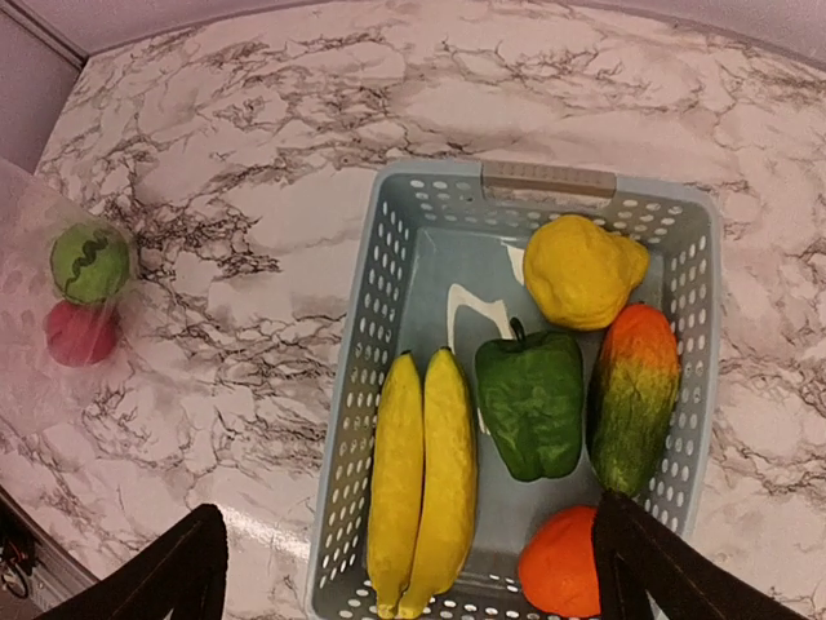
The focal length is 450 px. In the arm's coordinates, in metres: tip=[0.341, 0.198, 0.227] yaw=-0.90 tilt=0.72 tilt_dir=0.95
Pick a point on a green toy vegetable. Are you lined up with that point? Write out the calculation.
Green toy vegetable: pixel (529, 375)
Spot straight below the gripper: (473, 453)
Offset right in the image ≈ 0.036 m
Offset up in the image ≈ 0.047 m
Image right, in the arm's axes = (cos(yaw), sin(yaw)) = (cos(-0.90), sin(-0.90)) = (0.622, -0.783)
Image up, in the arm's axes = (-sin(yaw), cos(yaw)) = (0.783, 0.622)
Move = offset right × image right + offset up × image up = 0.036 × (0.622, -0.783) + 0.047 × (0.783, 0.622) = (0.059, 0.001) m
New position = tip + move = (0.341, 0.198) + (0.059, 0.001) = (0.400, 0.199) m
Distance to move = √(0.059² + 0.001²) = 0.059 m
Lined up (within 0.02 m)? 0.059 ≥ 0.02, so no
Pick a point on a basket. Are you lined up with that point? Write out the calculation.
Basket: pixel (452, 225)
Spot straight below the gripper: (473, 453)
Offset right in the image ≈ -0.010 m
Offset up in the image ≈ 0.161 m
Image right, in the arm's axes = (cos(yaw), sin(yaw)) = (cos(-0.90), sin(-0.90)) = (0.622, -0.783)
Image up, in the arm's axes = (-sin(yaw), cos(yaw)) = (0.783, 0.622)
Move = offset right × image right + offset up × image up = -0.010 × (0.622, -0.783) + 0.161 × (0.783, 0.622) = (0.120, 0.108) m
New position = tip + move = (0.341, 0.198) + (0.120, 0.108) = (0.461, 0.306) m
Distance to move = √(0.120² + 0.108²) = 0.161 m
Lined up (within 0.02 m)? 0.161 ≥ 0.02, so no
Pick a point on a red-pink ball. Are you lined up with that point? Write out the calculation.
Red-pink ball: pixel (81, 332)
Spot straight below the gripper: (473, 453)
Offset right in the image ≈ -0.342 m
Offset up in the image ≈ 0.086 m
Image right, in the arm's axes = (cos(yaw), sin(yaw)) = (cos(-0.90), sin(-0.90)) = (0.622, -0.783)
Image up, in the arm's axes = (-sin(yaw), cos(yaw)) = (0.783, 0.622)
Move = offset right × image right + offset up × image up = -0.342 × (0.622, -0.783) + 0.086 × (0.783, 0.622) = (-0.145, 0.321) m
New position = tip + move = (0.341, 0.198) + (-0.145, 0.321) = (0.196, 0.519) m
Distance to move = √((-0.145)² + 0.321²) = 0.352 m
Lined up (within 0.02 m)? 0.352 ≥ 0.02, so no
